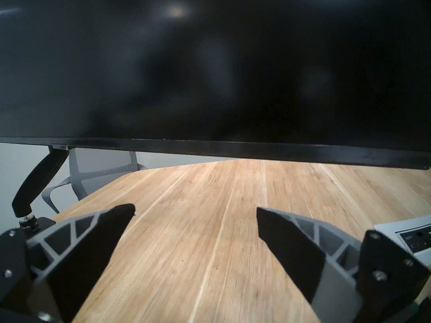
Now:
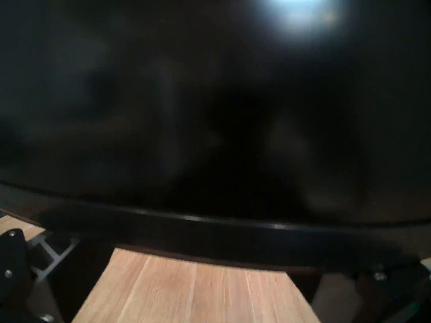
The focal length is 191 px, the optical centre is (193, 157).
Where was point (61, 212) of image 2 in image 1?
[240, 126]
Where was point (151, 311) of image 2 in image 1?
[240, 234]
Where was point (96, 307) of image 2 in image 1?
[198, 235]
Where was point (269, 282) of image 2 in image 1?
[328, 214]
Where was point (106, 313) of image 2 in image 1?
[207, 237]
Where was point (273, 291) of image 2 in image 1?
[332, 219]
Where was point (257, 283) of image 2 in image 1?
[318, 215]
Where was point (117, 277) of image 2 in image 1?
[207, 216]
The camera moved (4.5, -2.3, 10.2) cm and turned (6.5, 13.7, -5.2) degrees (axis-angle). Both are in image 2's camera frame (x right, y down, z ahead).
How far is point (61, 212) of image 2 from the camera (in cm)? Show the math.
Match in image 1: (240, 126)
Lens distortion: too large to triangulate
Depth by eye ≈ 5.7 cm
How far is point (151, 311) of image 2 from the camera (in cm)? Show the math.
Match in image 1: (240, 234)
Lens distortion: too large to triangulate
Depth by eye ≈ 22.4 cm
